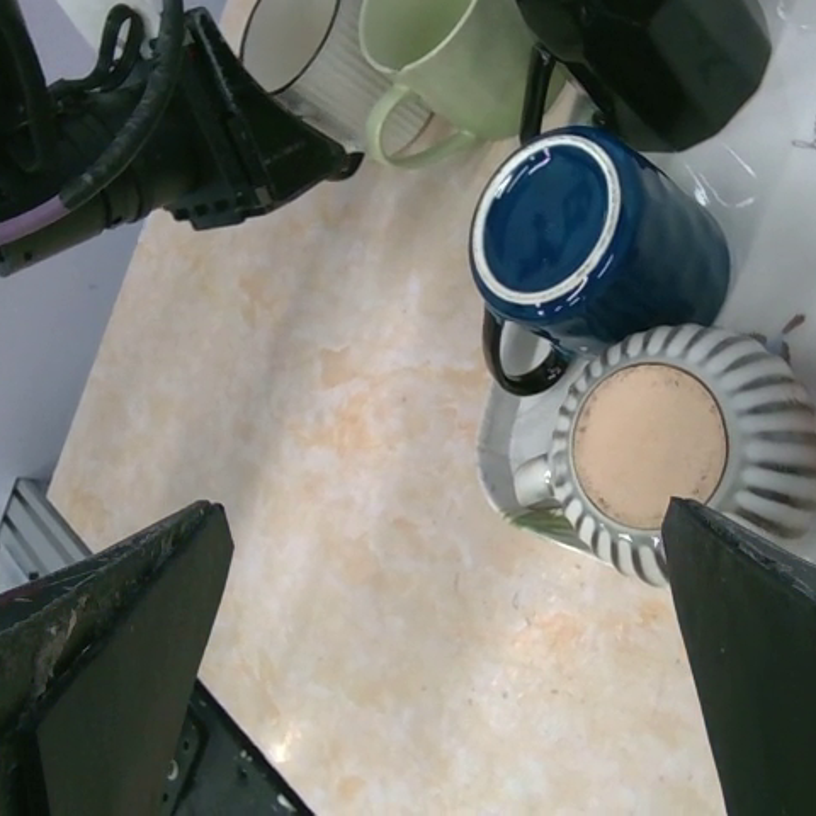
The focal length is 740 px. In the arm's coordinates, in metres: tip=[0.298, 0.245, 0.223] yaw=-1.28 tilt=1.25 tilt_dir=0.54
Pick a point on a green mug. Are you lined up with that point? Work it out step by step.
Green mug: pixel (451, 46)
Spot straight below the gripper: (741, 578)
Error right in the picture ~ -0.084 m
Error up in the picture ~ 0.250 m
Picture right, in the arm's axes = (cos(yaw), sin(yaw)) = (cos(-1.28), sin(-1.28)) = (0.287, -0.958)
Picture up, in the arm's axes = (-sin(yaw), cos(yaw)) = (0.958, 0.287)
Move = error right * picture right + error up * picture up = -0.084 * (0.287, -0.958) + 0.250 * (0.958, 0.287) = (0.215, 0.152) m
Goal = tip + move = (0.298, 0.245) + (0.215, 0.152) = (0.513, 0.397) m
Length of the move = sqrt(0.215**2 + 0.152**2) = 0.263 m
Lined up (within 0.02 m)? 0.263 >= 0.02, so no
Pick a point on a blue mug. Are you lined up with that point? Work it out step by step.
Blue mug: pixel (597, 245)
Spot straight below the gripper: (741, 578)
Error right in the picture ~ -0.012 m
Error up in the picture ~ 0.115 m
Picture right, in the arm's axes = (cos(yaw), sin(yaw)) = (cos(-1.28), sin(-1.28)) = (0.287, -0.958)
Picture up, in the arm's axes = (-sin(yaw), cos(yaw)) = (0.958, 0.287)
Move = error right * picture right + error up * picture up = -0.012 * (0.287, -0.958) + 0.115 * (0.958, 0.287) = (0.107, 0.045) m
Goal = tip + move = (0.298, 0.245) + (0.107, 0.045) = (0.405, 0.290) m
Length of the move = sqrt(0.107**2 + 0.045**2) = 0.116 m
Lined up (within 0.02 m)? 0.116 >= 0.02, so no
